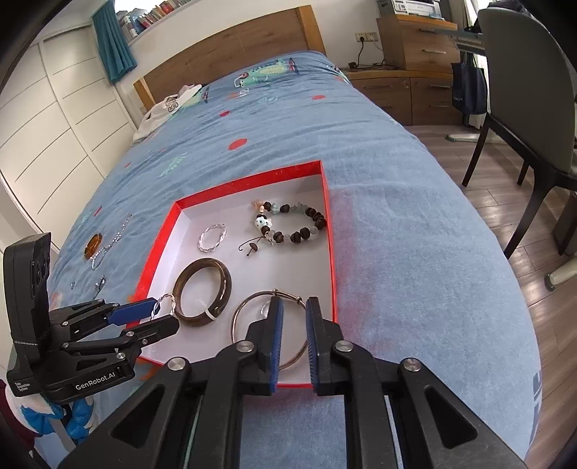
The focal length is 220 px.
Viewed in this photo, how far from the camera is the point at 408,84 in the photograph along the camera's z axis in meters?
1.03

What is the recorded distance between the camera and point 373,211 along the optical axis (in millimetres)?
211

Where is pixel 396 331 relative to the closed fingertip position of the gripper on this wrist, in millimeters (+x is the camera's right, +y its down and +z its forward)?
(71, 24, 7)

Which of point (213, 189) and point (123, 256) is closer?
point (213, 189)

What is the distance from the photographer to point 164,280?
0.23 m

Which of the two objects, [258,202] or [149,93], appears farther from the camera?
[149,93]

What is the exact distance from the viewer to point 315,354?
0.08 m

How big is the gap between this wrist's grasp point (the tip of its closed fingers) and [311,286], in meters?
0.05

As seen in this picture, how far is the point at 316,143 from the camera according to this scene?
324 mm

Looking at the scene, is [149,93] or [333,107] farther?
[149,93]

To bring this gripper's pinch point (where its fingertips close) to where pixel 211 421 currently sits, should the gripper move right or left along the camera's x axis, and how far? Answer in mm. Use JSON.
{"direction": "left", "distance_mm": 22}

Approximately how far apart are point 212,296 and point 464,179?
1133 mm

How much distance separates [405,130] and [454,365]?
0.41 m

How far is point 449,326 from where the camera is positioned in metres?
0.12

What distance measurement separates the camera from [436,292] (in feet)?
0.47

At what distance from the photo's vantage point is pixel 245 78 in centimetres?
100.7

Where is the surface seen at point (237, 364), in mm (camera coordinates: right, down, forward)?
(-19, 40, 66)

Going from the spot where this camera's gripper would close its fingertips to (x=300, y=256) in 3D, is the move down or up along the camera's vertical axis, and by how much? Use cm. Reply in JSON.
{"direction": "up", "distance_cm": 2.7}

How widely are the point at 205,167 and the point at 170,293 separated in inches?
10.68

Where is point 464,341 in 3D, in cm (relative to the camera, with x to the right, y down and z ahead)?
(12.2, 6.8, 11.4)

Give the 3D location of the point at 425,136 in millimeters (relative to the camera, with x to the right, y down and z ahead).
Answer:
(855, -709, 1135)

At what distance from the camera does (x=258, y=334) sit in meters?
0.09

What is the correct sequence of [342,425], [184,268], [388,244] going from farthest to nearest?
[184,268] → [388,244] → [342,425]

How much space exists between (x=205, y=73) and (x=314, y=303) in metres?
1.90

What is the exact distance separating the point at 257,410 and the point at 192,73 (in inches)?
78.55

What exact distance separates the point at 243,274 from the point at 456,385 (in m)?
0.20

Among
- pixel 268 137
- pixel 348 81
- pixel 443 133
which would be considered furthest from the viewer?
pixel 443 133
